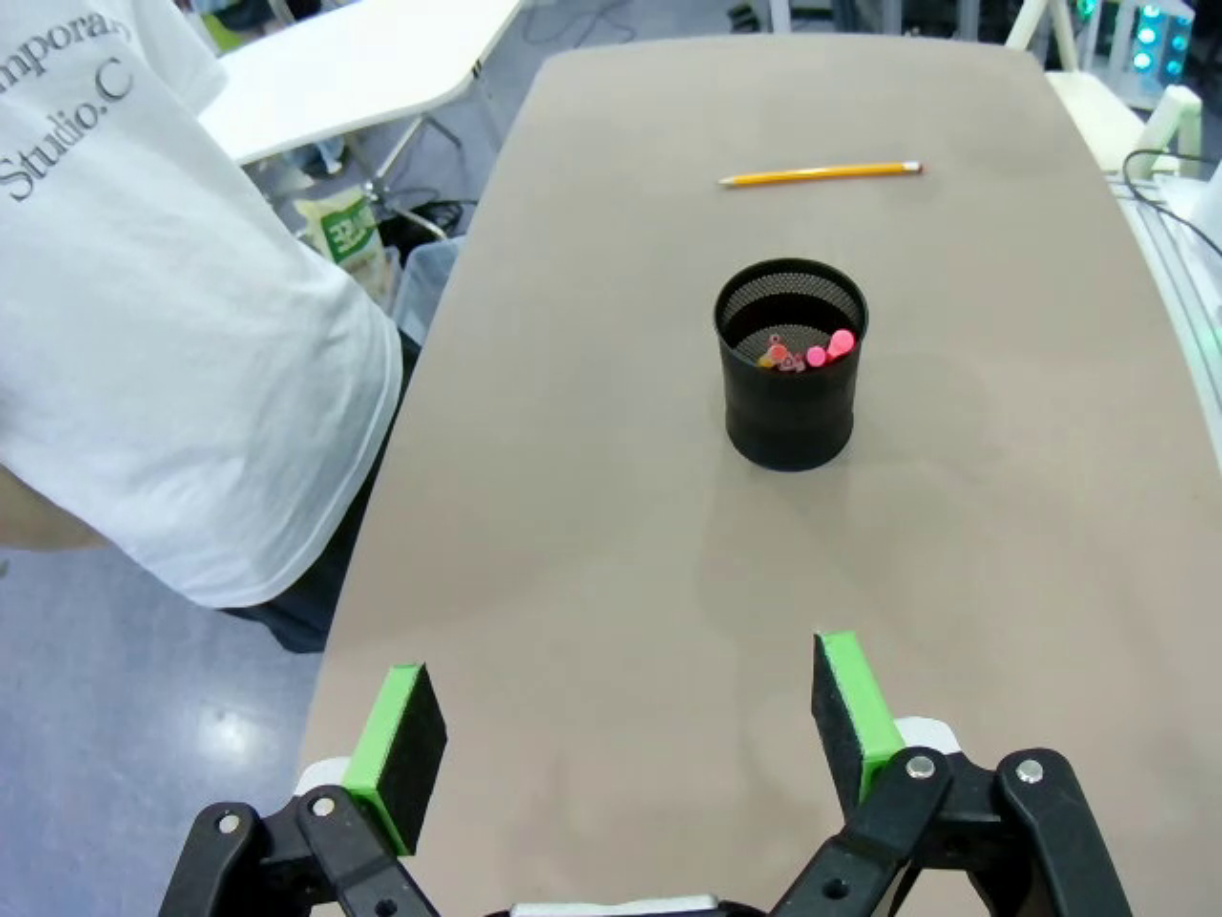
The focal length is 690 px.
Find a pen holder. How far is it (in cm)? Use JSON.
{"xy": [787, 419], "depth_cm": 37.1}
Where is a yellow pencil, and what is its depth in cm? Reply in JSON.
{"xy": [867, 170], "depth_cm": 53.3}
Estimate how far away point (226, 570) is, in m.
0.55
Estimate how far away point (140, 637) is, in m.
1.62
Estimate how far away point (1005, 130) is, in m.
0.54
